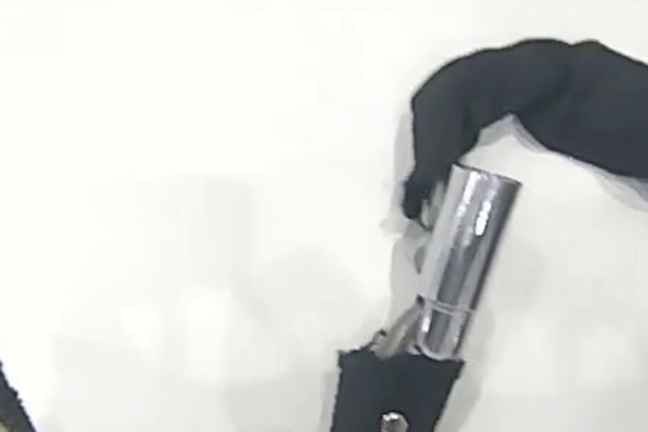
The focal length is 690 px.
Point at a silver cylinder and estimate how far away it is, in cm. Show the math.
Pixel: (474, 208)
Edges: (419, 352), (483, 170)
Size in the image = √((483 − 419)² + (352 − 170)²) = 193 px
True size ≈ 4.9 cm
Distance from the camera = focal length × true size ÷ size in the image = 690 × 4.9 ÷ 193 = 17.5 cm
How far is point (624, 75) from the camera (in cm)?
20.6
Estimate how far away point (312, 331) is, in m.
0.21
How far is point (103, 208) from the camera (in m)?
0.21
